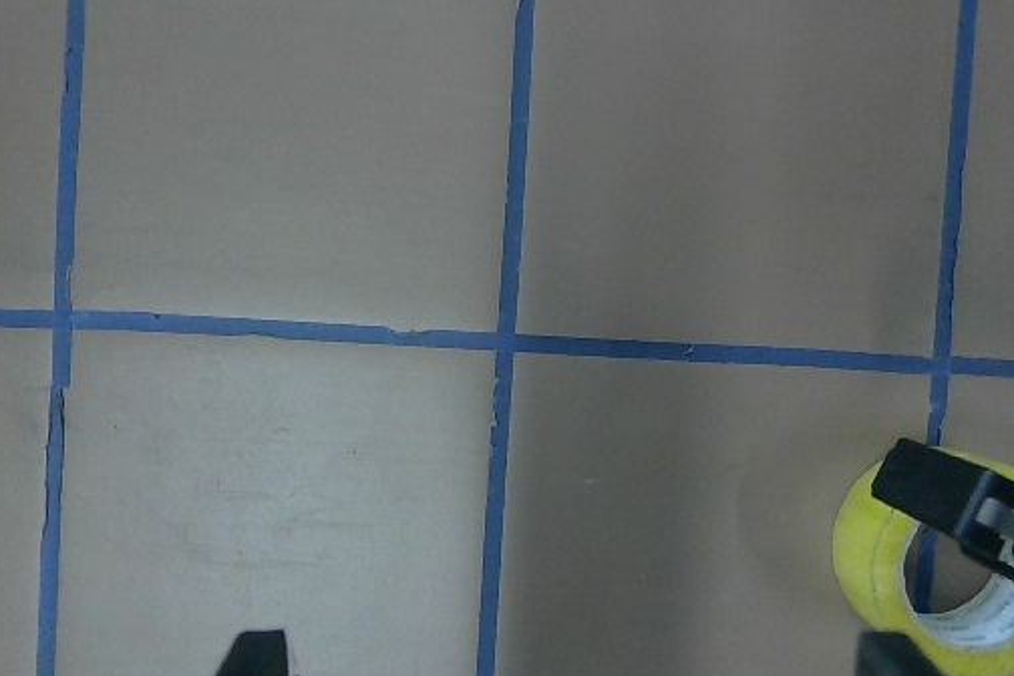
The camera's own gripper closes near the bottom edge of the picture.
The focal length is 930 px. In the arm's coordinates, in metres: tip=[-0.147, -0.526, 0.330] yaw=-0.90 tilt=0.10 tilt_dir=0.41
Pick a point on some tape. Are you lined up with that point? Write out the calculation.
Tape: pixel (1006, 626)
Spot straight below the gripper: (504, 417)
Error right in the picture: about 0.257 m
Error up in the picture: about -0.111 m
Picture right, in the arm's axes = (cos(yaw), sin(yaw)) = (cos(-0.90), sin(-0.90)) = (0.622, -0.783)
Picture up, in the arm's axes = (-sin(yaw), cos(yaw)) = (0.783, 0.622)
Move = error right * picture right + error up * picture up = 0.257 * (0.622, -0.783) + (-0.111) * (0.783, 0.622) = (0.073, -0.270) m
New position = tip + move = (-0.147, -0.526) + (0.073, -0.270) = (-0.074, -0.796) m
Distance to move = sqrt(0.073^2 + (-0.270)^2) = 0.280 m
Lined up (within 0.02 m)? 0.280 >= 0.02, so no
